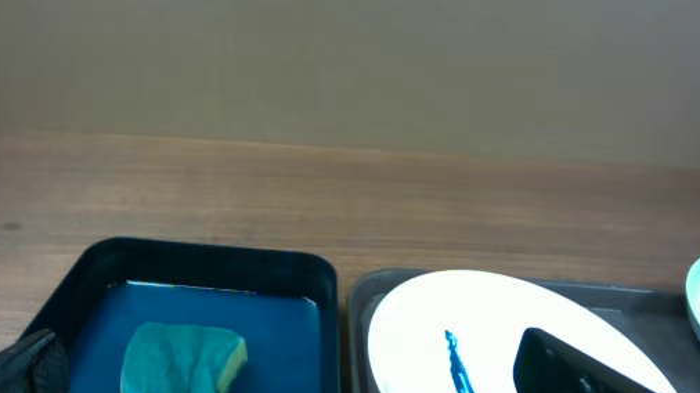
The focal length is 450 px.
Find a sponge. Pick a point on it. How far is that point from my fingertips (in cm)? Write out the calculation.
Where the fingertips would meet: pixel (288, 354), depth ≈ 9.5 cm
Sponge: pixel (186, 359), depth ≈ 26.1 cm
Ahead = object depth - fingertip depth = 26.1 - 9.5 = 16.6 cm
Right of the fingertips ≈ -6.2 cm
Down from the fingertips ≈ 6.2 cm
Straight-line distance = √(ahead² + right² + down²) = √(16.6² + (-6.2)² + 6.2²) = 18.8 cm
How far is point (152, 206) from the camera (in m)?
0.467
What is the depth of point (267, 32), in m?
0.549
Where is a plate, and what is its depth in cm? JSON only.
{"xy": [453, 318], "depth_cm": 33.9}
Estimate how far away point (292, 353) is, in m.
0.309
